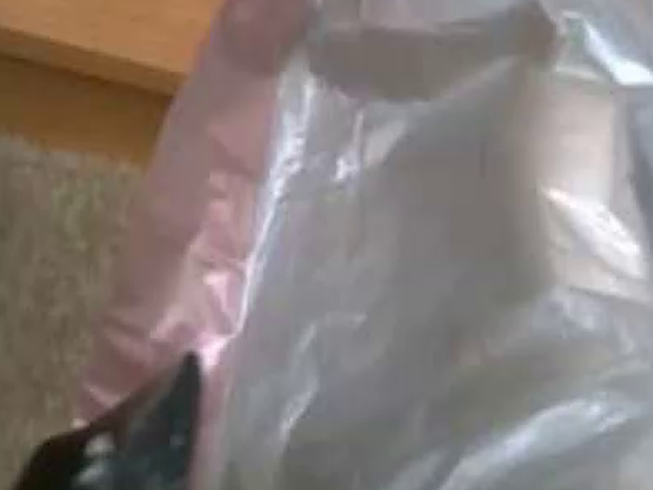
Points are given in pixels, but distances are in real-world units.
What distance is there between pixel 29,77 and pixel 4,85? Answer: roughly 1.5 cm
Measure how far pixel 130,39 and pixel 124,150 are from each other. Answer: roughly 5.3 cm
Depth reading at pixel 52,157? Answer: roughly 44.3 cm
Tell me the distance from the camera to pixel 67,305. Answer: roughly 41.2 cm
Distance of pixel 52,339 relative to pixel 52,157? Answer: roughly 8.1 cm
